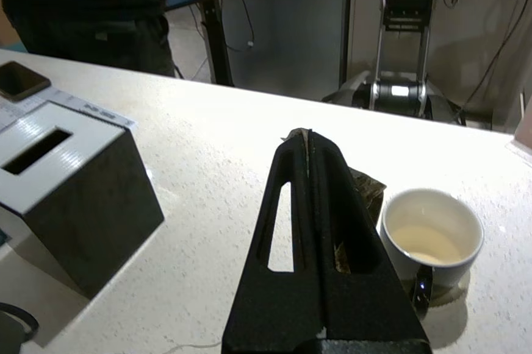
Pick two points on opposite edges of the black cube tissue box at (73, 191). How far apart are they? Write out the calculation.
True span ≈ 19.7 cm
Opposite edges: (10, 126), (132, 253)
Span in the image = √((132 − 10)² + (253 − 126)²) = 176 px
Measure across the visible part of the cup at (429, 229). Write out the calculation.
True span ≈ 9.6 cm
Opposite edges: (409, 190), (457, 284)
Span in the image = √((457 − 409)² + (284 − 190)²) = 106 px
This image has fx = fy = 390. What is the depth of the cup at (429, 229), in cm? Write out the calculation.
Distance from the camera = focal length × true span ÷ span in the image = 390 × 9.6 ÷ 106 = 35.3 cm
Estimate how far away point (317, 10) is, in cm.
163.5
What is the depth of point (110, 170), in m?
0.408
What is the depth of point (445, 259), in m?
0.371
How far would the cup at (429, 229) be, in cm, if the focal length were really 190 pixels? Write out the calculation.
Distance from the camera = focal length × true span ÷ span in the image = 190 × 9.6 ÷ 106 = 17.2 cm
